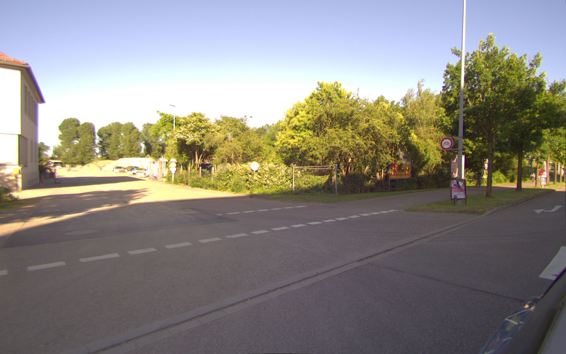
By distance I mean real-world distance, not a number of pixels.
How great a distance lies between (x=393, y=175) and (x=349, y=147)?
1003cm

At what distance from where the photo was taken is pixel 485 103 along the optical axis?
16.4m

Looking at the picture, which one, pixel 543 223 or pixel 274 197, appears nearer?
pixel 543 223

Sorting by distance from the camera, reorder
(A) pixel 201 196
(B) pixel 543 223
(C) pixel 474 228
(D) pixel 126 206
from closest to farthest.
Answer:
(C) pixel 474 228, (B) pixel 543 223, (D) pixel 126 206, (A) pixel 201 196

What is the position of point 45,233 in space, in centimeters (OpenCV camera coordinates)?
(-534, 132, 670)

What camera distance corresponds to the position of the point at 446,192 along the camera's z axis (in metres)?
19.9

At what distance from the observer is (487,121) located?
18.7 metres

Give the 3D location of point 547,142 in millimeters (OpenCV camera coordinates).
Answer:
(26129, -2880, 28515)

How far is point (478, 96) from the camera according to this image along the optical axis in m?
17.6

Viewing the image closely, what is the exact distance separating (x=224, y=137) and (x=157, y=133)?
12492 millimetres

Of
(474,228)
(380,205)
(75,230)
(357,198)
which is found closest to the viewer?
(75,230)

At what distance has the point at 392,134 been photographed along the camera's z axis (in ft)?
66.8

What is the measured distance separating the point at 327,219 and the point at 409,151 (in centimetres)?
2128

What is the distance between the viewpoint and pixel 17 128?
1990cm

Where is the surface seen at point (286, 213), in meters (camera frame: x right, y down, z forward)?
(0.28, 1.36, 10.43)

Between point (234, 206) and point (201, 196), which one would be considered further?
point (201, 196)

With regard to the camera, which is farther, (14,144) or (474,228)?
(14,144)

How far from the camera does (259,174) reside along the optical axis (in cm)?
2200

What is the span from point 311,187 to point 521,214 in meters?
12.0

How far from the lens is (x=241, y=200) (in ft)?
48.5

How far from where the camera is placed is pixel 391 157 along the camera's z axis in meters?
23.6

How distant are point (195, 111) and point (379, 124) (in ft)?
56.1

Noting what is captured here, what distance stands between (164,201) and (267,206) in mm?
5142
